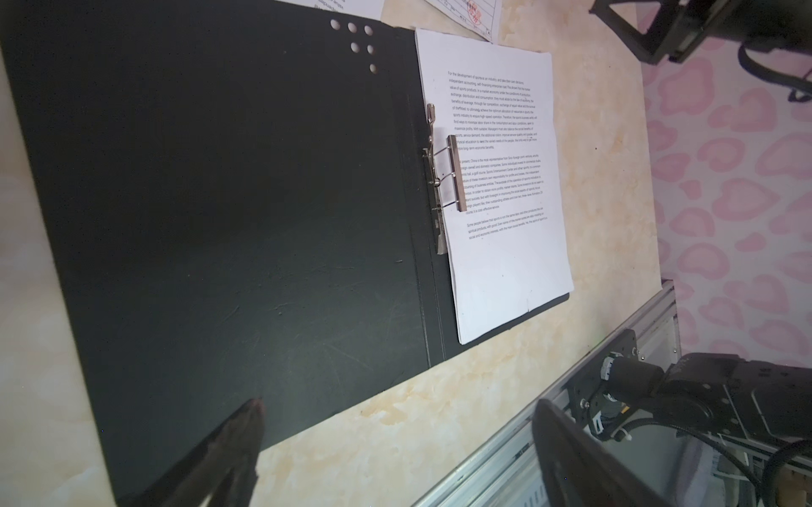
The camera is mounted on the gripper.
If the metal spine clip moves to the left, does it get farther from the gripper? Write 1 for yes and 0 for no. 0
Would moving the gripper ahead by 300 millimeters leave its fingertips short of the metal spine clip? Write 1 for yes and 0 for no. 0
